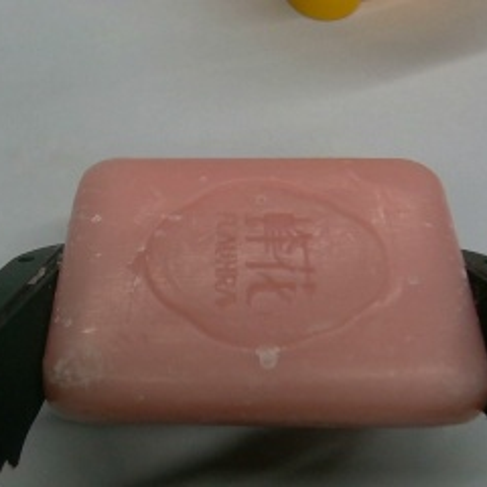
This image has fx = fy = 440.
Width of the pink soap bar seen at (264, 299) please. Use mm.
49 millimetres
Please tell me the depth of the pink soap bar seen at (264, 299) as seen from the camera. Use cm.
7.5 centimetres
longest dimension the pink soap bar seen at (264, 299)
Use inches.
2.8 inches
